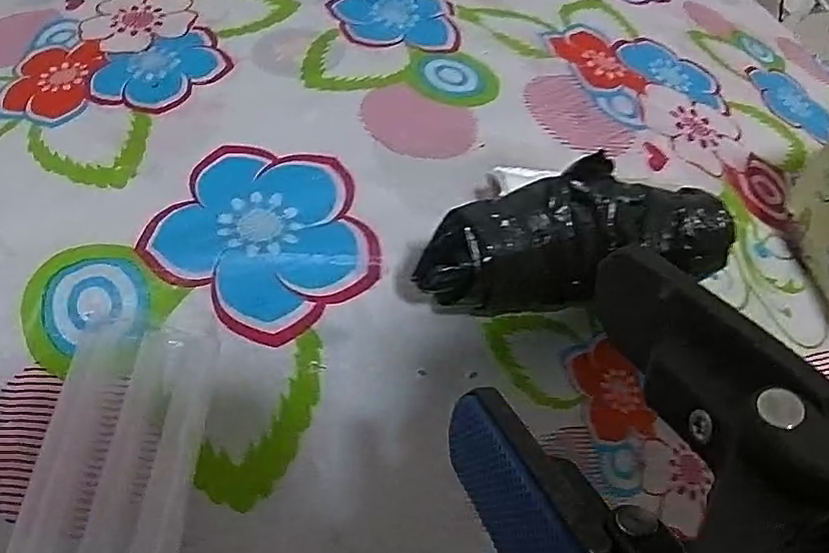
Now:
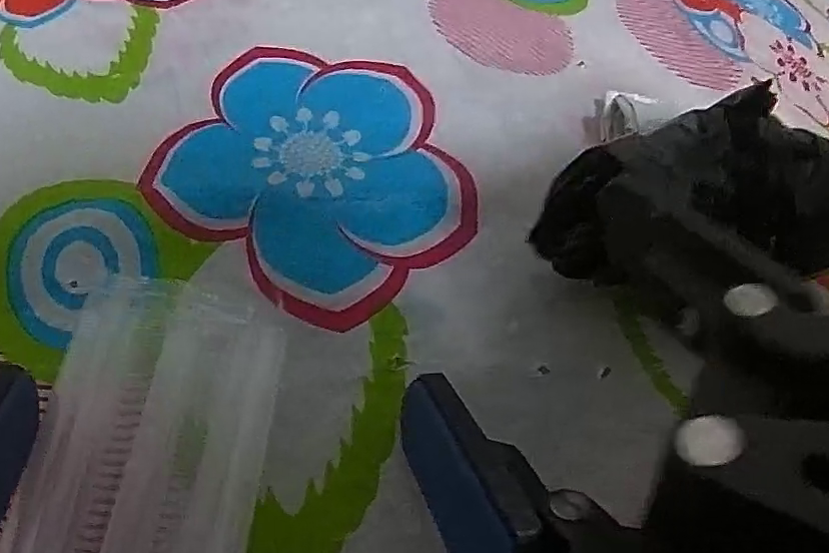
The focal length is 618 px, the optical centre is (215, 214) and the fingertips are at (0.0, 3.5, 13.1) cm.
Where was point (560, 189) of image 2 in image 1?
[433, 243]
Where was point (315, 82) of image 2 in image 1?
[267, 172]
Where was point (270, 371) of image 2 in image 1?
[219, 374]
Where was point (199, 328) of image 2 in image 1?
[165, 347]
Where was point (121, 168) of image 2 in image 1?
[123, 236]
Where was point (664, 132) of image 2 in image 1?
[511, 197]
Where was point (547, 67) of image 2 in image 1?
[451, 151]
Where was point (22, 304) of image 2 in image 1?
[53, 330]
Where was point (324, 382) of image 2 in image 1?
[261, 380]
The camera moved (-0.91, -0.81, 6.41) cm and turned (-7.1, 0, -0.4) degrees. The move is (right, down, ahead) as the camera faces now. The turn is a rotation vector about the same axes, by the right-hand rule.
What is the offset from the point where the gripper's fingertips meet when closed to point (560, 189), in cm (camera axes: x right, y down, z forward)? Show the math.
Match in image 1: (433, 243)
Lens distortion: too large to triangulate
Depth by eye ≈ 12.2 cm
Right of the camera ≈ 7.7 cm
Down from the camera ≈ -0.5 cm
From the fingertips = (right, down, depth) - fingertips = (7.7, -0.5, 12.2) - (0.0, 3.5, 13.1) = (7.7, -4.0, -0.9) cm
Between the fingers? no
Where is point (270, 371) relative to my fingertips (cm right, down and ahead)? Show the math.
Match in image 1: (219, 374)
Lens distortion: small
With the camera's turn undone = (219, 374) rotated by (7.1, 0, 0.4) degrees = (218, 294)
Shift in y = 294 - 371 = -77 px
Pixels from centre = 294 - 214 = 80 px
Depth = (focal length · move down - pixels from centre · move ahead) / shift = (618 · (-0.81) - 80 · 6.41) / (-77) = (-500.58 - 512.8) / (-77) = -1013.38 / (-77) = 13.2 cm
Right of the camera = (x - centre x) · depth / focal length = (270 - 215) · 13.2 / 618 = 1.2 cm
Down from the camera = (y - centre y) · depth / focal length = (371 - 214) · 13.2 / 618 = 3.4 cm
From the fingertips = (right, down, depth) - fingertips = (1.2, 3.4, 13.2) - (0.0, 3.5, 13.1) = (1.2, -0.1, 0.1) cm
Between the fingers? yes
